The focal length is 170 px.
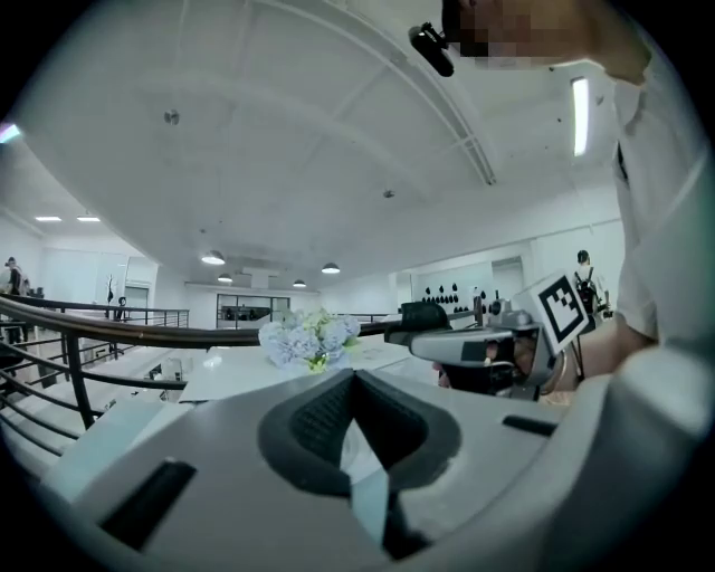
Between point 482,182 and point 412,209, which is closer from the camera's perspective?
point 482,182

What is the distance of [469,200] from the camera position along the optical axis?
9.522 feet

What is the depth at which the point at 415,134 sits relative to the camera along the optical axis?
76.84 inches

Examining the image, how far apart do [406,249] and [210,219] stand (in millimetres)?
4847

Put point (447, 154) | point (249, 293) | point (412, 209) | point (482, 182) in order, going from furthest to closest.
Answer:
point (249, 293)
point (412, 209)
point (482, 182)
point (447, 154)

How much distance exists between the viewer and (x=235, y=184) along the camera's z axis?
96.81 inches

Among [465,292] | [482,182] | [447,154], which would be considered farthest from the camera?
[465,292]

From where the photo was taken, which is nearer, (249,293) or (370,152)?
(370,152)

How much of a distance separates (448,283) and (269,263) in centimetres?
621.2

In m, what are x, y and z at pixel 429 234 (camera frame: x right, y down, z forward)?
(1.675, -1.168, 3.618)

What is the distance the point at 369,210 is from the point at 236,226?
338.5 centimetres

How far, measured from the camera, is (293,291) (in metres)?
6.206

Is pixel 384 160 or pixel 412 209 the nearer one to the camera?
pixel 384 160

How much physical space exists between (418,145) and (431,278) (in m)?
4.287

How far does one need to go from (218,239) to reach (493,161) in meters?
6.533

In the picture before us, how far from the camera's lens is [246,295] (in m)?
5.601

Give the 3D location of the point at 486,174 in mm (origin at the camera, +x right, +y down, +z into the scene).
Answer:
(2431, -2064, 2354)

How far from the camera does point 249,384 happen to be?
169 millimetres

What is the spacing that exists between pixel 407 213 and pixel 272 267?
478.5 cm

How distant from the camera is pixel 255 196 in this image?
114.06 inches

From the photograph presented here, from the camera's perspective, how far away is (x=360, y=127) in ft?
6.164

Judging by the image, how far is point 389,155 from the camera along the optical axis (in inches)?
93.86

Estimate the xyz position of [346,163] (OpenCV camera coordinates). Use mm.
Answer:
(-174, -2091, 2533)
